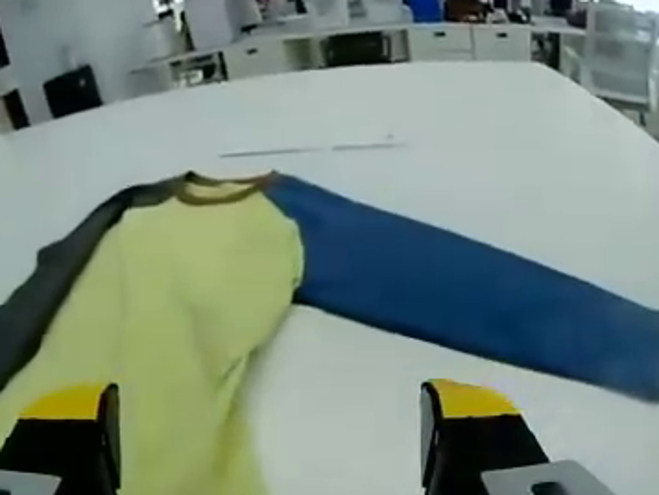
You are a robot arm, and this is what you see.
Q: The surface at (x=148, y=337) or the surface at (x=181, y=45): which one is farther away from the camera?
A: the surface at (x=181, y=45)
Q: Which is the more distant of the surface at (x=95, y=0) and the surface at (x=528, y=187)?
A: the surface at (x=95, y=0)
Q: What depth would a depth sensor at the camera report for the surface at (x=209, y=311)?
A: 284 mm
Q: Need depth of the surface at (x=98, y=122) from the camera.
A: 944 mm
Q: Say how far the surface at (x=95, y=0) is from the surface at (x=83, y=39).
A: 331 mm
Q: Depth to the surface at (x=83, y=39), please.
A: 2162 mm
